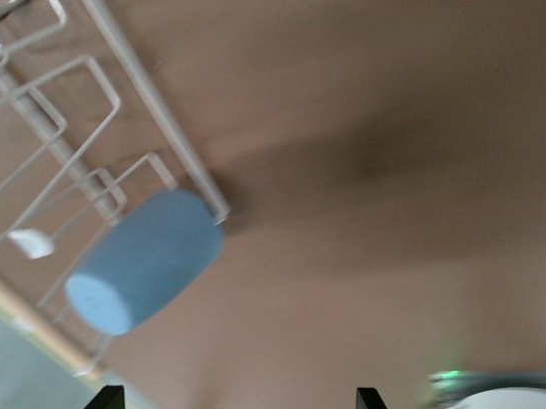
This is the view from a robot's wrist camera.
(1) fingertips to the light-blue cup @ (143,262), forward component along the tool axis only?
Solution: 0.115 m
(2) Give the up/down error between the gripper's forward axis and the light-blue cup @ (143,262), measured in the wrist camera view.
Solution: Up: 0.041 m
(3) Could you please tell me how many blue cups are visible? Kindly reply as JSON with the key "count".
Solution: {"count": 1}
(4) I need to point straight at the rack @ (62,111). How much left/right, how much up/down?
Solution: Left: 0.171 m / up: 0.166 m
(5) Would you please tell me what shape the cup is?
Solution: The cup is roughly cylindrical, with rounded edges.
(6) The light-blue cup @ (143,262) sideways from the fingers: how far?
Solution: Left: 0.077 m
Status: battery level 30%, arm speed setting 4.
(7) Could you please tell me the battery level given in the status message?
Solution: The battery level is 30%.
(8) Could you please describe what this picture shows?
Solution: A blue cup rests on a white wire rack set against a plain brownish surface, with dark gripper tips at the bottom edge and a glowing green light near the lower right corner.
